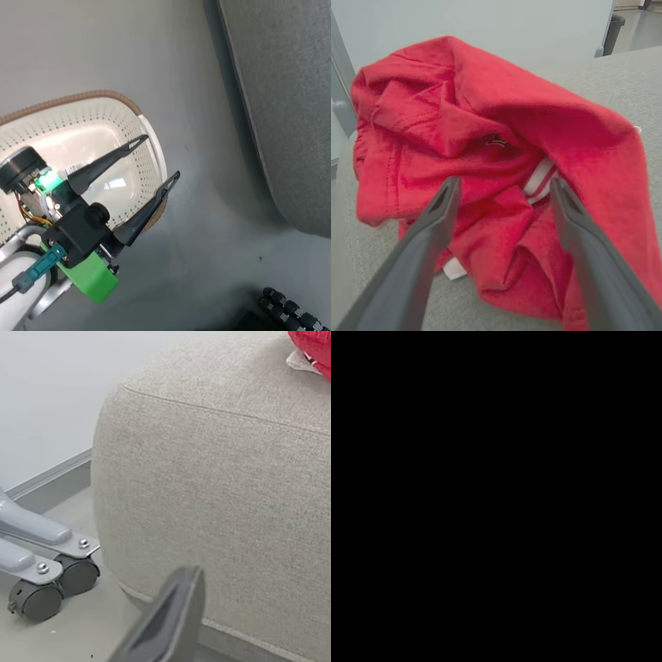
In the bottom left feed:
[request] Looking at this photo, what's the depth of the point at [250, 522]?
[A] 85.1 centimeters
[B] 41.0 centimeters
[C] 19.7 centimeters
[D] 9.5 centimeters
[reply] [B] 41.0 centimeters
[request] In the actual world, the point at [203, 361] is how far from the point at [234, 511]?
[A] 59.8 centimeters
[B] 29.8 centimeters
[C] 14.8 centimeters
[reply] [C] 14.8 centimeters
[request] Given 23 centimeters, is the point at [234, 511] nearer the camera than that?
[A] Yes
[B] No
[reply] [B] No
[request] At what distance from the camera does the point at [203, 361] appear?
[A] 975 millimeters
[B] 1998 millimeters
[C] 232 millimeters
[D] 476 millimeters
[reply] [D] 476 millimeters
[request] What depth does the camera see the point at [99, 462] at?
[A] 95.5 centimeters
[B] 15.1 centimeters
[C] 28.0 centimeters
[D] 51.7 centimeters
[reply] [D] 51.7 centimeters
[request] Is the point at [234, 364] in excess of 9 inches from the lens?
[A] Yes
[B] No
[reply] [A] Yes
